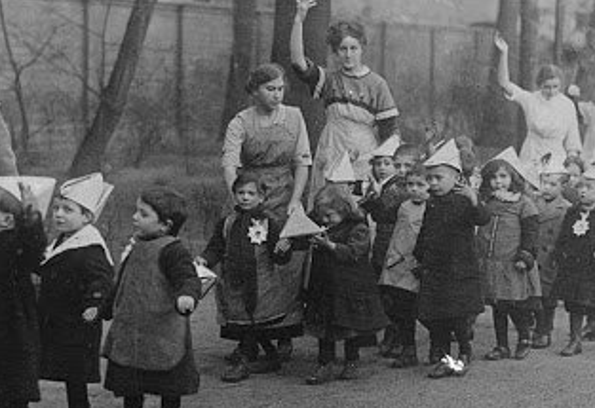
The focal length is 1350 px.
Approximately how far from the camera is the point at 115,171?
19.2ft

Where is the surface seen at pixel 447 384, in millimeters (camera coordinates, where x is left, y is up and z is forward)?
(-654, -787, 5874)

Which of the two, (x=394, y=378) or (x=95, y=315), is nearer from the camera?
(x=95, y=315)

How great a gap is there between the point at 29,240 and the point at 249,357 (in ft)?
6.28

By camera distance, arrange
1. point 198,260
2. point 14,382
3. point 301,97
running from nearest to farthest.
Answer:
point 14,382
point 198,260
point 301,97

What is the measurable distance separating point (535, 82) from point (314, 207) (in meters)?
2.08

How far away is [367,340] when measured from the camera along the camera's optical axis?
646 cm

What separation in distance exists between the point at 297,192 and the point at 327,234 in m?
0.24

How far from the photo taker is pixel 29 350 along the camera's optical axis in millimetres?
4372

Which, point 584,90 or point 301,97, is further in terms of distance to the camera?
point 584,90

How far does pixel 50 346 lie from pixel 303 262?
159 cm

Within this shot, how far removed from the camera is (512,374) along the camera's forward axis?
20.0 feet

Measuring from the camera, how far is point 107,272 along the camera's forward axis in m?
4.82

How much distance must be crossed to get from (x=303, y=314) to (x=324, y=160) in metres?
0.77

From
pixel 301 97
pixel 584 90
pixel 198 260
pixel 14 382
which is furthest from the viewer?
pixel 584 90

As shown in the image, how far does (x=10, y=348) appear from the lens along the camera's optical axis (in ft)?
14.2

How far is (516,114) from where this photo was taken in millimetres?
7562

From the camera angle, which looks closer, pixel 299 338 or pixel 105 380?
pixel 105 380

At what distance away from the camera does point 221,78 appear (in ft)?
20.9

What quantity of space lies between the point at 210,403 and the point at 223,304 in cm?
82

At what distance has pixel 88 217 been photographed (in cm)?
477

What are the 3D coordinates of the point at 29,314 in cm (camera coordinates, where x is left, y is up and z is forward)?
(87, -36, 439)

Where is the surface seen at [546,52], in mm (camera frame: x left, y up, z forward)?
(-1447, 883, 7830)
